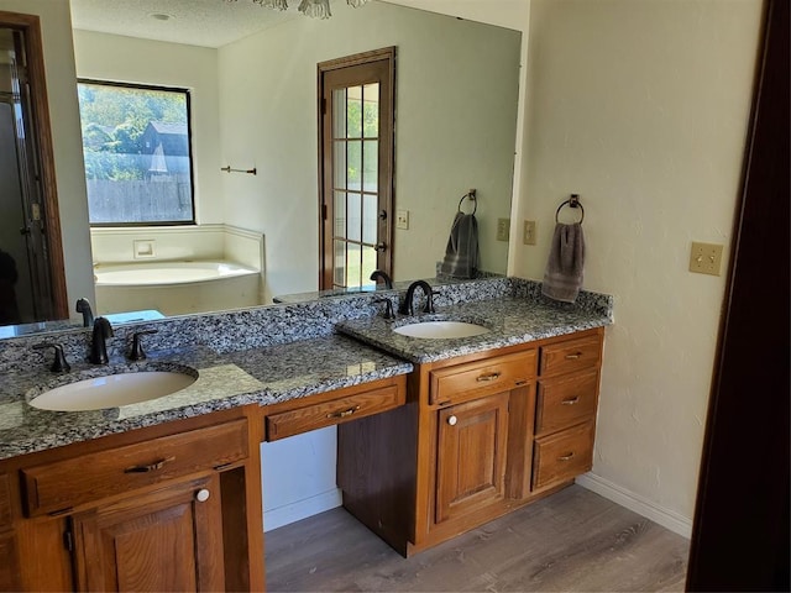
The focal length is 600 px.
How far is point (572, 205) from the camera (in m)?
2.539
